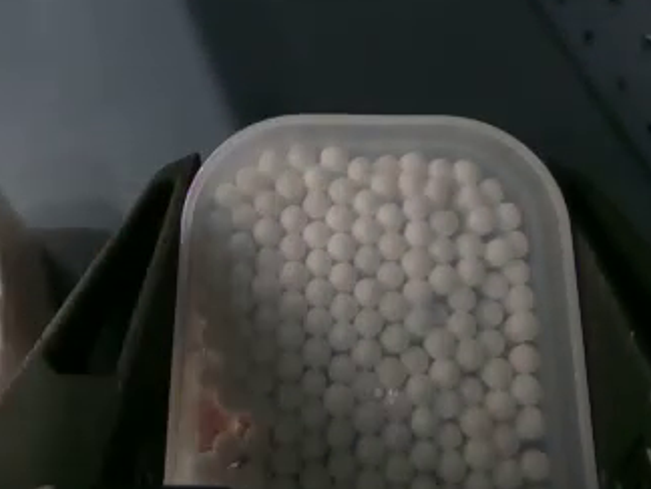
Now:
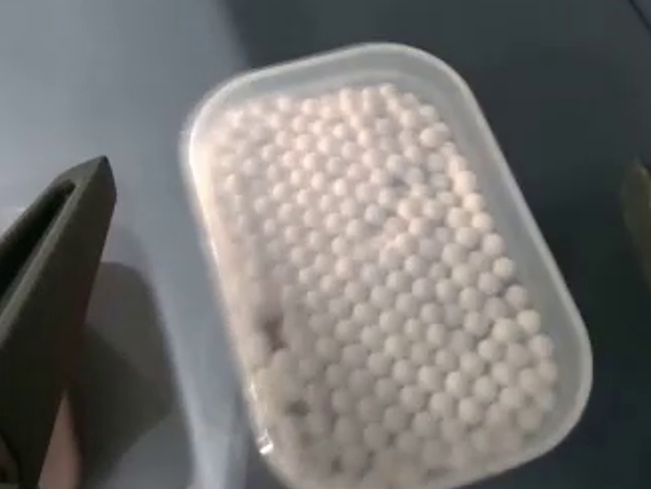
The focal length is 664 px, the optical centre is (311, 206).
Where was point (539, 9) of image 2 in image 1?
[474, 16]
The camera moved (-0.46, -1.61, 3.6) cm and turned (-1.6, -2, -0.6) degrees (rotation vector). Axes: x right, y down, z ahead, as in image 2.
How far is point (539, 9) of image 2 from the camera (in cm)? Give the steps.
In image 1: (474, 16)
Lens distortion: small
Without the rotation = (474, 16) rotated by (1.6, 2, 0.6) degrees = (502, -4)
Disparity in x = 502 − 539 = -37 px
Pixels from centre = 502 − 311 = 191 px
Depth = (focal length × move right − pixels from centre × move ahead) ÷ disparity = (664 × (-0.46) − 191 × 3.6) ÷ (-37) = (-305.44 − 687.6) ÷ (-37) = -993.04 ÷ (-37) = 26.8 cm
